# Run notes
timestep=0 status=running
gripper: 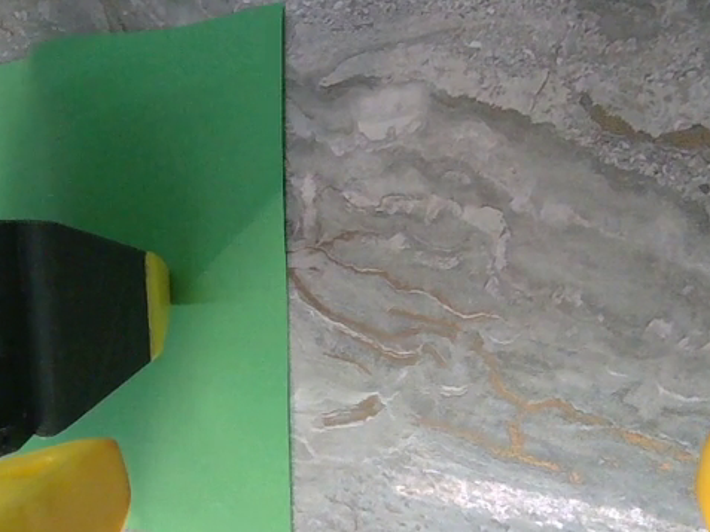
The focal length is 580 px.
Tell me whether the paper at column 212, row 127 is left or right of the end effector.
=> left
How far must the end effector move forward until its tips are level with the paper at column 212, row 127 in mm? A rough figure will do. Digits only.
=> 134
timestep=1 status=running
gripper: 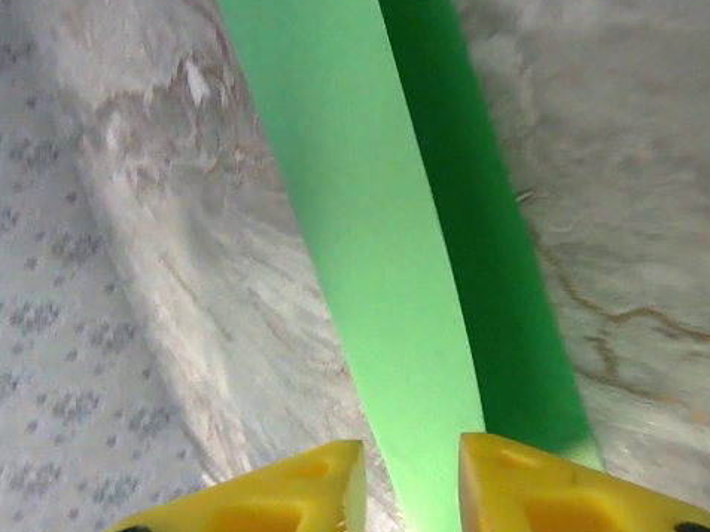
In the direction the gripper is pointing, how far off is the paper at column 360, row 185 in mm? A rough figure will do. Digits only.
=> 72
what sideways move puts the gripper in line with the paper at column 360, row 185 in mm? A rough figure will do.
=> left by 13
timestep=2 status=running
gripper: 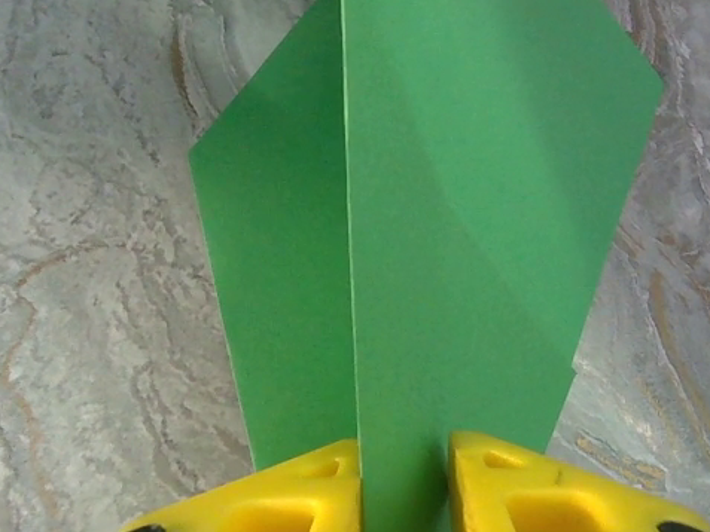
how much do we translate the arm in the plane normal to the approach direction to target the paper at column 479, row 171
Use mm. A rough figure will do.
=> right by 13 and up by 38
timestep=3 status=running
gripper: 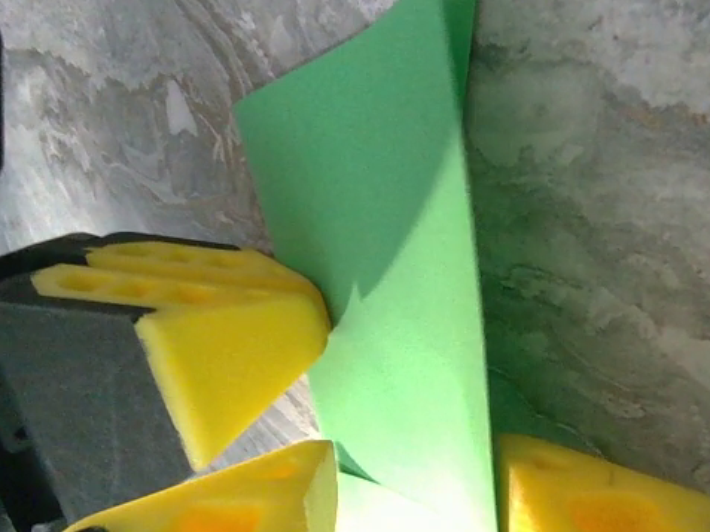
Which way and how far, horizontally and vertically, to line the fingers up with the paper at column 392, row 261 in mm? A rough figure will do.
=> left by 4 and up by 18
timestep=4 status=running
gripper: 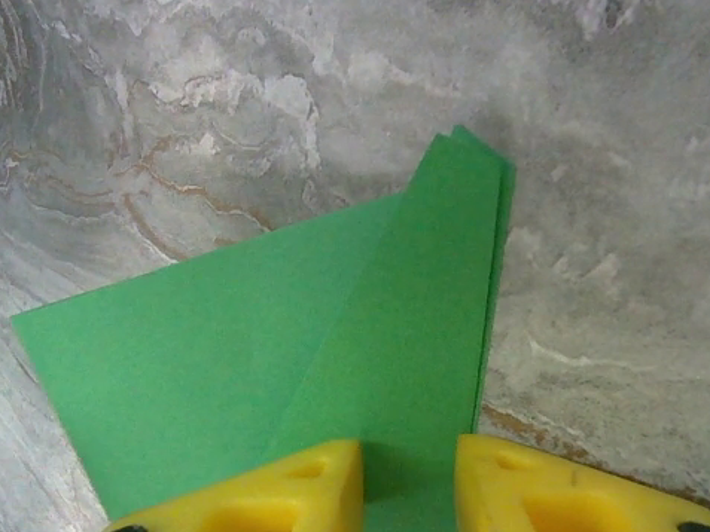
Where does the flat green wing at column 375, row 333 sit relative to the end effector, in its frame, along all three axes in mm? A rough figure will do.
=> left by 6, up by 22 and forward by 4
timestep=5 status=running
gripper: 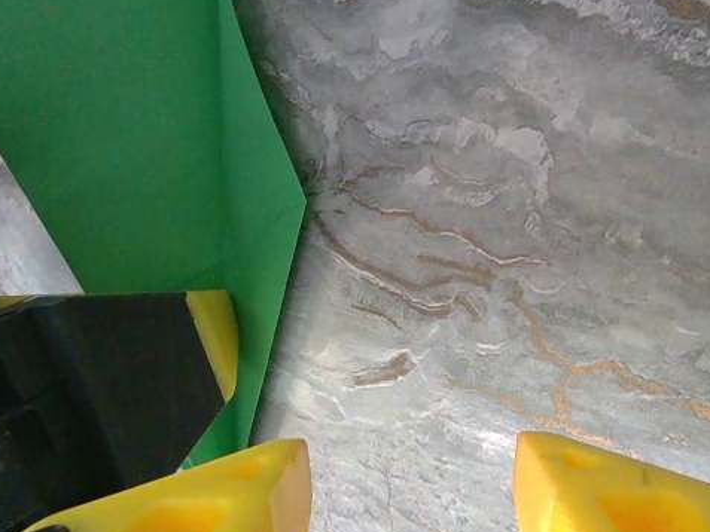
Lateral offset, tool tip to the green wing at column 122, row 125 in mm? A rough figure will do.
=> left by 89
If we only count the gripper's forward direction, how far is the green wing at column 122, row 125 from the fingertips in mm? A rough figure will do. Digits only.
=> 110
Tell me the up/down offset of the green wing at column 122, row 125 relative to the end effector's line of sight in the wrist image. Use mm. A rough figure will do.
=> up by 29
